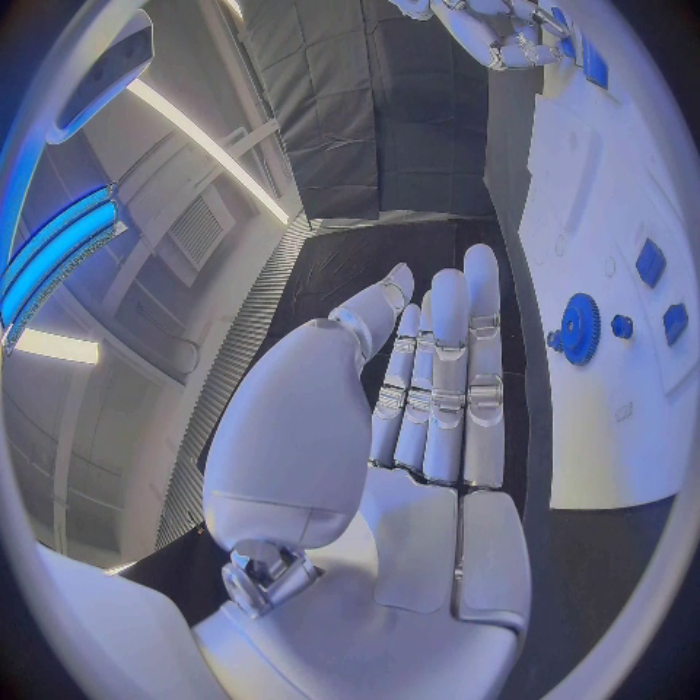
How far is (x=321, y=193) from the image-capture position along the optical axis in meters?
1.178

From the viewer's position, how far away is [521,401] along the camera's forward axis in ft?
1.823

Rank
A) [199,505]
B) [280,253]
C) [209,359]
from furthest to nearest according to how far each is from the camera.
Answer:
1. [280,253]
2. [209,359]
3. [199,505]

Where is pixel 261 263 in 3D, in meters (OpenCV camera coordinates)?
(-0.770, -0.593, 1.494)

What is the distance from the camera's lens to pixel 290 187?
85.65 inches

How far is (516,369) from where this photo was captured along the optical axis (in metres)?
0.605

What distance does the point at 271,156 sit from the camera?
1.909m

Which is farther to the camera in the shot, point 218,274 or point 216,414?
point 218,274

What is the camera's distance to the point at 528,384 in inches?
9.55

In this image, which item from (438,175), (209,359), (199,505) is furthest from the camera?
(209,359)

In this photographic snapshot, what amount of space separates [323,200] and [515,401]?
4.668ft

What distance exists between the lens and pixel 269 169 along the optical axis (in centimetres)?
191.7

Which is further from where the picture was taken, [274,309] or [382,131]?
[274,309]

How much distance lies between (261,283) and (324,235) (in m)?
0.543

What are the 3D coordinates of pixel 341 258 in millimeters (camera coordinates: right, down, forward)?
(-73, -453, 1157)

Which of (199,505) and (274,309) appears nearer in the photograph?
(199,505)

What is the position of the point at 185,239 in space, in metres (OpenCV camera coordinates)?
(-1.382, -0.738, 1.189)

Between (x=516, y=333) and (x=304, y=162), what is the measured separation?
4.553 ft

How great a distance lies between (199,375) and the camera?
1146mm

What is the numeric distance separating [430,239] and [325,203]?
0.747 m

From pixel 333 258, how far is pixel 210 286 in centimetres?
115.4

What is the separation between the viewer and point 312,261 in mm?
1239

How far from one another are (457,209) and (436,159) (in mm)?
283
